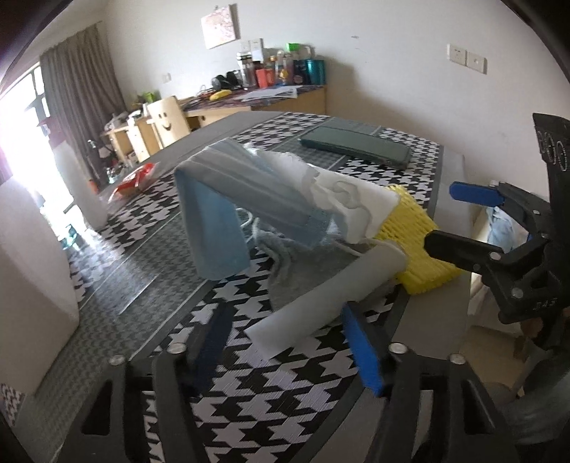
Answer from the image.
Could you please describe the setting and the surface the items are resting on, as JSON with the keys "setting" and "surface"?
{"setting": "indoor room with pale walls and a curtained window", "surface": "table with a black, white and grey patterned covering"}
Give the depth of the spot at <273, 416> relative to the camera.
95 millimeters
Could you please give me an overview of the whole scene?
Blue, white, grey and yellow items are heaped together on a patterned table, with a dark flat block lying behind them. Black mechanical parts are visible along the bottom and right edges, and a white piece of equipment stands at the left. In the background, there is a cluttered wooden desk, a pale wall and a bright window with a grey curtain.
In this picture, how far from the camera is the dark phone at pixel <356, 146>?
266 millimeters
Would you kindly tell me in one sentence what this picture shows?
A small pile of soft-looking items, including a blue folded piece and a white cylinder, lies on a patterned table in front of a gripper.
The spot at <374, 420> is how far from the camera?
86 millimeters
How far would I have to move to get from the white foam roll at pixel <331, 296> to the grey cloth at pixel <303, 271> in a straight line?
32 millimeters
